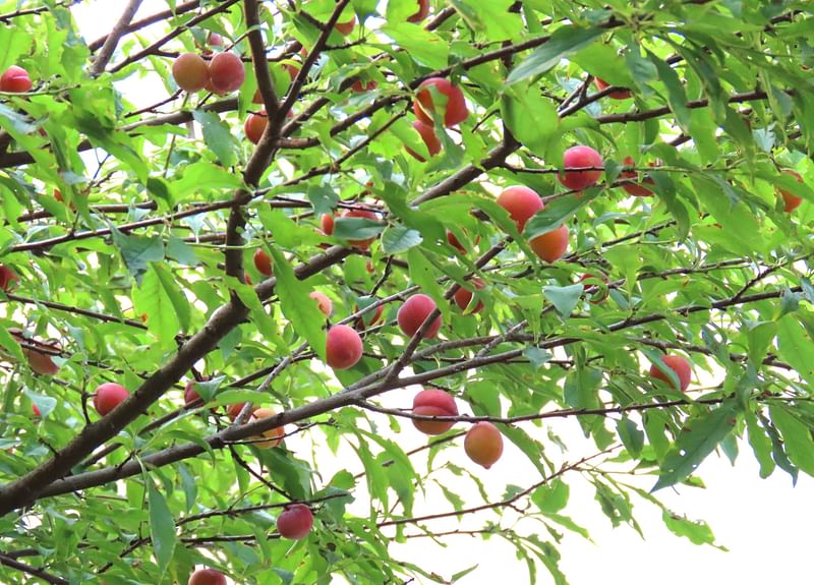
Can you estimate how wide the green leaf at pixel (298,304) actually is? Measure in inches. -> Roughly 1.0 in
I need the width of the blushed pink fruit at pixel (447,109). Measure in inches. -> Roughly 1.6 in
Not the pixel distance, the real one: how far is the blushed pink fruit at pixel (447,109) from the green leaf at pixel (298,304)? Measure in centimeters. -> Roughly 19.0 cm
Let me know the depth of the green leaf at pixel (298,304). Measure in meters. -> Roughly 1.139 m
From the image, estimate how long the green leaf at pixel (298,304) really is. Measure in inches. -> Roughly 3.7 in
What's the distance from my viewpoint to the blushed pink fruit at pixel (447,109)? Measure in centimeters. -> Roughly 106.9 cm
